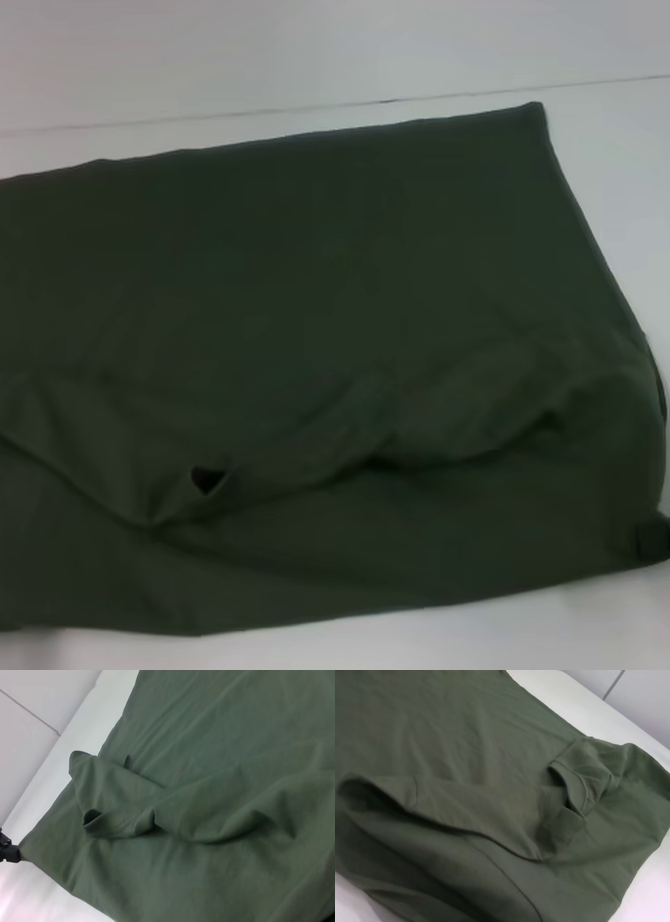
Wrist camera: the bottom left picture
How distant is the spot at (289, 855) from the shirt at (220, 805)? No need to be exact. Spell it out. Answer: Eight centimetres.
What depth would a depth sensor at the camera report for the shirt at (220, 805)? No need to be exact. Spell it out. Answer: Thirty-one centimetres.
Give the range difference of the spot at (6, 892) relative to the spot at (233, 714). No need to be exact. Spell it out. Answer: Twenty centimetres.
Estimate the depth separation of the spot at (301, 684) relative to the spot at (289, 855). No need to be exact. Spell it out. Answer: Nine centimetres.
